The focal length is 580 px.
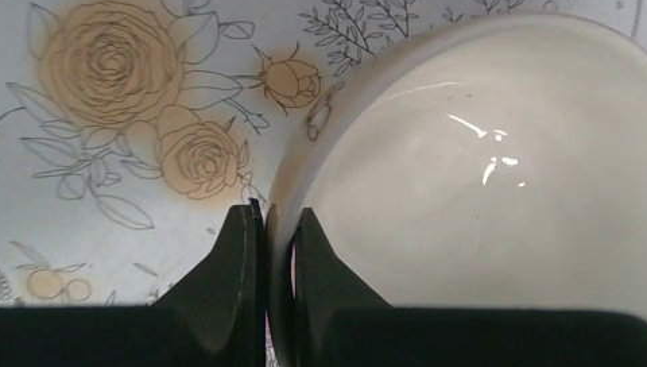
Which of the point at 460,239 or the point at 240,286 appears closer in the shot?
the point at 240,286

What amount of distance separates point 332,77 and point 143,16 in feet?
0.208

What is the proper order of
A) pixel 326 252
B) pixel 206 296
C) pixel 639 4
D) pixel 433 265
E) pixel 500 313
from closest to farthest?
pixel 500 313, pixel 206 296, pixel 326 252, pixel 433 265, pixel 639 4

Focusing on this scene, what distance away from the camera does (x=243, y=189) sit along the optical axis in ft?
0.652

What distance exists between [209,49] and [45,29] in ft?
0.159

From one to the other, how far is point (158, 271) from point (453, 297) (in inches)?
3.89

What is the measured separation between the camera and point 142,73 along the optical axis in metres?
0.175

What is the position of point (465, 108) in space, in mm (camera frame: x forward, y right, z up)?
(164, 39, 21)

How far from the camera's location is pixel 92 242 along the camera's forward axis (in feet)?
0.625

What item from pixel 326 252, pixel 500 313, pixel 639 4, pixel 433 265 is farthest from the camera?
pixel 639 4

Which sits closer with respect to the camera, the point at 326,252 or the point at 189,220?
the point at 326,252

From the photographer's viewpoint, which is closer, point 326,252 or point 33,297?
point 326,252

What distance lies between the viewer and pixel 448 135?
16.8 centimetres

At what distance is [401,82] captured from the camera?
0.511 ft

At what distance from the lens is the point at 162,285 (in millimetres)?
203

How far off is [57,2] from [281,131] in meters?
0.080

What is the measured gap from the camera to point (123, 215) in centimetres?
19.0

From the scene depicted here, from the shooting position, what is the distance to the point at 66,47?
0.166m

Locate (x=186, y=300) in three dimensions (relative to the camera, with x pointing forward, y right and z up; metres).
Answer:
(0.084, -0.020, -0.017)

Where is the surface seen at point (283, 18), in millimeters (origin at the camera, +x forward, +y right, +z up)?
(181, -13, 53)

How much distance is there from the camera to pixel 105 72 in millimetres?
172

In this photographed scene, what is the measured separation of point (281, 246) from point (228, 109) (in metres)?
0.084

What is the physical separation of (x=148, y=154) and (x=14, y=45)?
5.1cm
